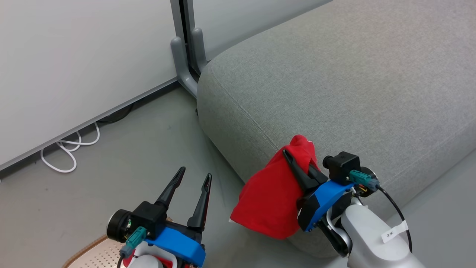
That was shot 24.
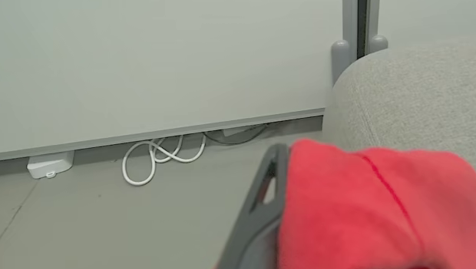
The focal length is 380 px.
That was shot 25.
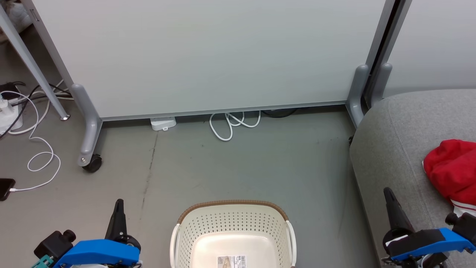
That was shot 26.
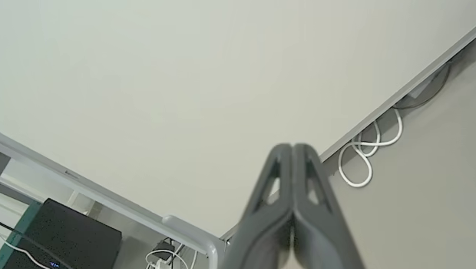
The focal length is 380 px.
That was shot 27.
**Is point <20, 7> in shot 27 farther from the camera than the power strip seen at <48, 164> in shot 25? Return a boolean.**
false

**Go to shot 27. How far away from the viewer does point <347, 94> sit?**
30.7in

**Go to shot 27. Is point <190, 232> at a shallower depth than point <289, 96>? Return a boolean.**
false

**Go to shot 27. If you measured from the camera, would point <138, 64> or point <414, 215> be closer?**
point <414, 215>

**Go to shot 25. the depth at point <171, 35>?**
30.0in

